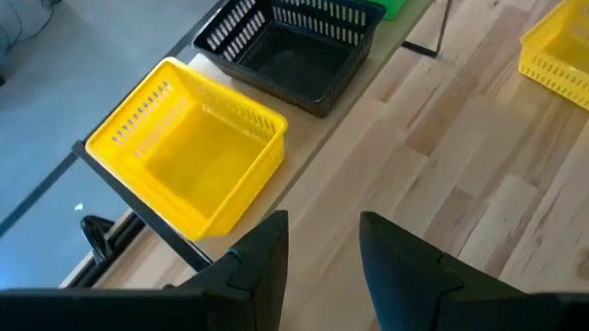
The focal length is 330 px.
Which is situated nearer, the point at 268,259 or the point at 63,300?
the point at 63,300

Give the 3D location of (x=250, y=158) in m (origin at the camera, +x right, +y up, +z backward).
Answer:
(-0.043, 0.006, -0.316)

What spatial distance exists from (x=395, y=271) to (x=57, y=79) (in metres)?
2.564

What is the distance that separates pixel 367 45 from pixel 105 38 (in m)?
2.358

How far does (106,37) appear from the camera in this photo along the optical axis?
2.133 meters

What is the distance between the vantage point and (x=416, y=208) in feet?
1.313

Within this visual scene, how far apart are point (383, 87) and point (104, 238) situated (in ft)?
1.525

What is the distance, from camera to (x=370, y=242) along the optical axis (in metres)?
0.091

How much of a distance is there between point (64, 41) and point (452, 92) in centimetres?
260.0

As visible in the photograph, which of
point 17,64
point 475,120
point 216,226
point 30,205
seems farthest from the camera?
point 17,64

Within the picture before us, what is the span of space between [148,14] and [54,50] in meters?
0.682

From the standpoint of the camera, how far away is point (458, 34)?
49.2 cm

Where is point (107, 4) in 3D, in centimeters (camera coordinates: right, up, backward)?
(-130.3, 112.4, -228.6)

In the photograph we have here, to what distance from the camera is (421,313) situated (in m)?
0.065

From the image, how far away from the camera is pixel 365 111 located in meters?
0.473

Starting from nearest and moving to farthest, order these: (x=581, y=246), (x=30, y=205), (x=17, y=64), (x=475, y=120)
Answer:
(x=581, y=246) < (x=475, y=120) < (x=30, y=205) < (x=17, y=64)

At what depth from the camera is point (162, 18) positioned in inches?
82.77

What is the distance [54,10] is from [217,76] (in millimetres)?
2794

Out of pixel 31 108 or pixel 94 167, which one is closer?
pixel 94 167

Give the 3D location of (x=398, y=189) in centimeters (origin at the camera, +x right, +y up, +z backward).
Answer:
(13.4, -3.0, -41.5)

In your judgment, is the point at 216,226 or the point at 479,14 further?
the point at 479,14

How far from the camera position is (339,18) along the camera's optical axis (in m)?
0.336

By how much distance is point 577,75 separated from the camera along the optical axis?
0.377 meters
